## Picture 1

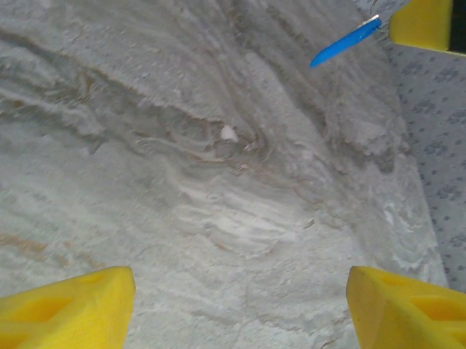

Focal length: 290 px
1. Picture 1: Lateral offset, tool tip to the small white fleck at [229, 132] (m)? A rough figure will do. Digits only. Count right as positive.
-0.01
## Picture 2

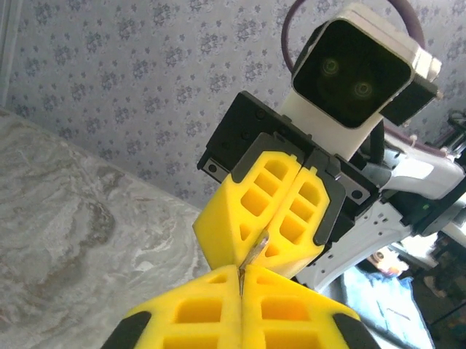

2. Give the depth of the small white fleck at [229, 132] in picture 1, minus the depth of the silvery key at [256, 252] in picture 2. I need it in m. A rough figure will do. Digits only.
0.19
